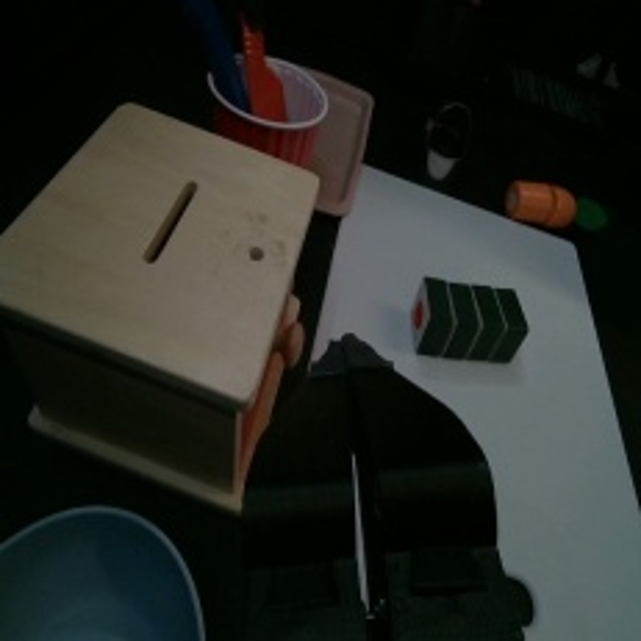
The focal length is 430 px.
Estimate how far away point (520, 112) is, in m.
0.680
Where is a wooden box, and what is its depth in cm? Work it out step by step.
Location: (145, 301)
Edges: (1, 236), (275, 343)
Size in pixels = sqrt((275 - 1)**2 + (343 - 236)**2) = 294 px
True size ~ 15.4 cm
Depth = focal length * true size / size in pixels = 430 * 15.4 / 294 = 22.5 cm
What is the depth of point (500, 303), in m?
0.373
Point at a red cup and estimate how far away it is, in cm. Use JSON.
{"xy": [306, 104], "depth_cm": 37.4}
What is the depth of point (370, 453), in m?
0.081
